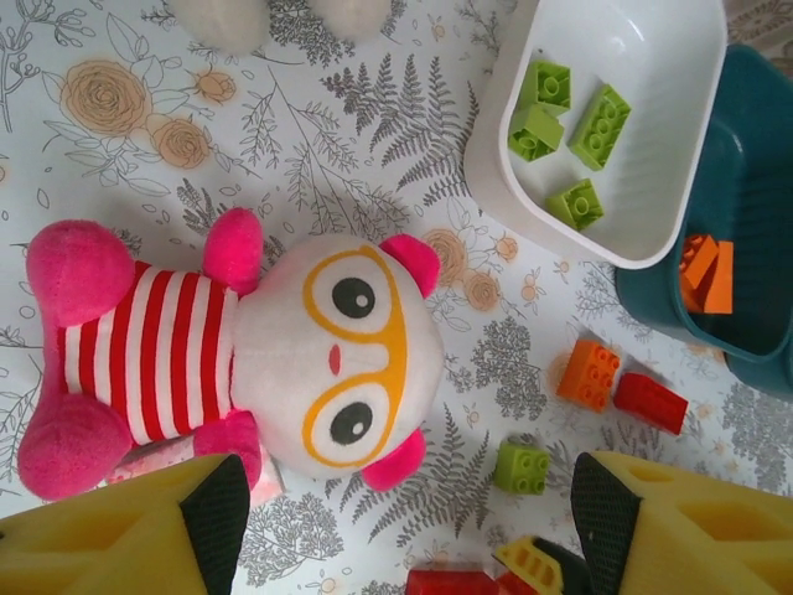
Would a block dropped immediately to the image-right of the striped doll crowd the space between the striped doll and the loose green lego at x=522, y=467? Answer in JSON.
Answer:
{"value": "yes"}
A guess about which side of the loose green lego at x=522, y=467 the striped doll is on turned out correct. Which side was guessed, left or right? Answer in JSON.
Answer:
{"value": "left"}
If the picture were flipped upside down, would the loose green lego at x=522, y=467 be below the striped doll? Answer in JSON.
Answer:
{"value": "no"}
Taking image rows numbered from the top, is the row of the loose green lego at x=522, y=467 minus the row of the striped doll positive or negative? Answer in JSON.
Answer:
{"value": "positive"}
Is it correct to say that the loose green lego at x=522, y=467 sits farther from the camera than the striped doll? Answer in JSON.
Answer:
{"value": "yes"}
